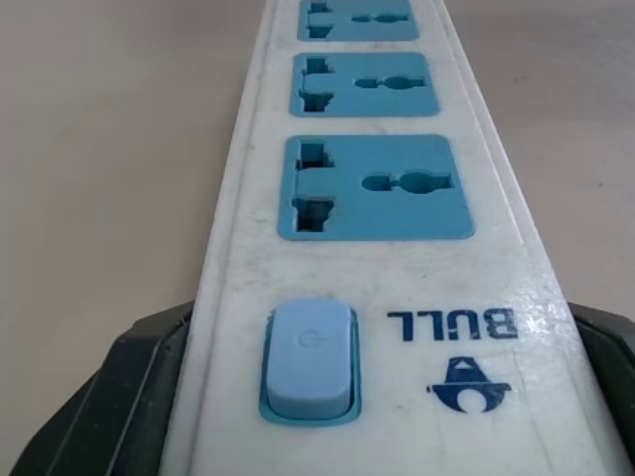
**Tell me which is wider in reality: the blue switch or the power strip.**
The power strip

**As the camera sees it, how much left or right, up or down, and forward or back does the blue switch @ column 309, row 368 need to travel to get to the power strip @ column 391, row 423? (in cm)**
1.0 centimeters right; 0.6 centimeters down; 0.3 centimeters back

